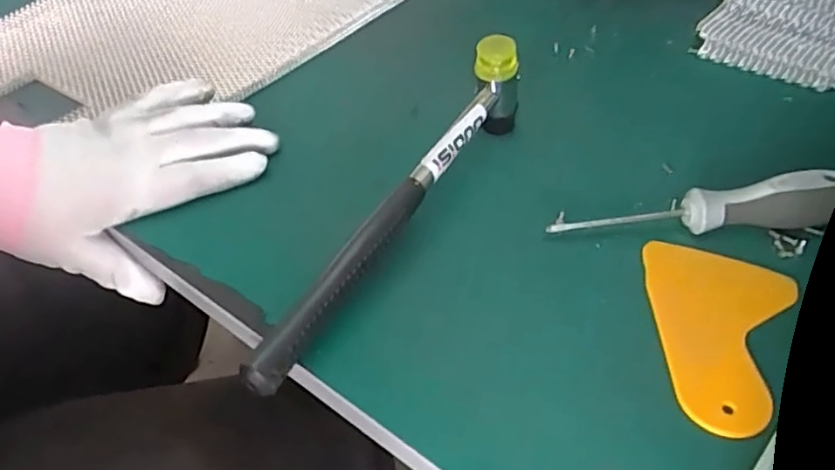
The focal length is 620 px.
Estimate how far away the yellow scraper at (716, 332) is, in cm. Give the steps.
Edge pixels: (718, 254), (718, 436)
True span ≈ 8.4 cm
Apparent span = 436 - 254 = 182 px
Distance from the camera = focal length · true span / apparent span = 620 · 8.4 / 182 = 28.6 cm
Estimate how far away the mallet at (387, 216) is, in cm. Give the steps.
Edge pixels: (517, 45), (262, 396)
True span ≈ 22.4 cm
Apparent span = √((517 - 262)² + (396 - 45)²) = 434 px
Distance from the camera = focal length · true span / apparent span = 620 · 22.4 / 434 = 32.0 cm
